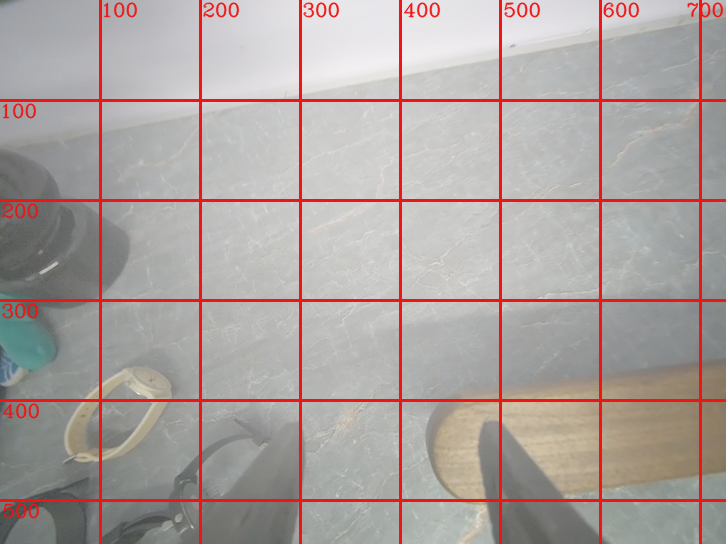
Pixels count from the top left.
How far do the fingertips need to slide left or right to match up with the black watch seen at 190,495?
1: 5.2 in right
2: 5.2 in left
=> 2
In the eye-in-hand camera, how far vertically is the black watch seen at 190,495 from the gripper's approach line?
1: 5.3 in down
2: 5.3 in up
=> 1
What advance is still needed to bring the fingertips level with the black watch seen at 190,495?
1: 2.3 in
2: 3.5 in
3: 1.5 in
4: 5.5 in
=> 1
